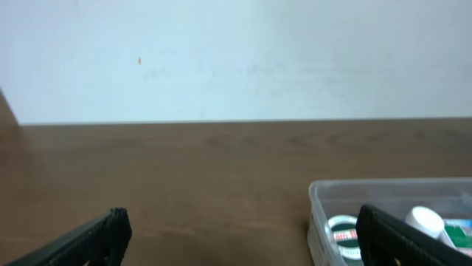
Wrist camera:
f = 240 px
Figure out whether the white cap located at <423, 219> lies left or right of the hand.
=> right
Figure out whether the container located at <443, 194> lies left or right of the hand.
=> right
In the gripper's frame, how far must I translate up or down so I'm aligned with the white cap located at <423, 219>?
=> down 11.3 cm
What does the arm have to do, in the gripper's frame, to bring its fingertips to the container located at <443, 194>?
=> right 29.1 cm; down 15.3 cm; forward 19.3 cm
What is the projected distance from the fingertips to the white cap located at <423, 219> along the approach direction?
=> 11.0 cm
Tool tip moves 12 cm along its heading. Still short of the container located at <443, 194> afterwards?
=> yes
